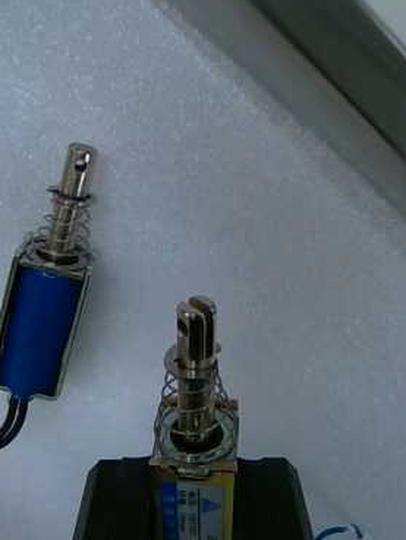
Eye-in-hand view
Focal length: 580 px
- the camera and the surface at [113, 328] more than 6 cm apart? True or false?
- True
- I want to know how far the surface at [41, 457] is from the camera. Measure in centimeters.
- Around 14.4 cm
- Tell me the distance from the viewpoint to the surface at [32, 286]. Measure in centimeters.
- Around 11.1 cm
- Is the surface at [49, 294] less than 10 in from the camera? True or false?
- True
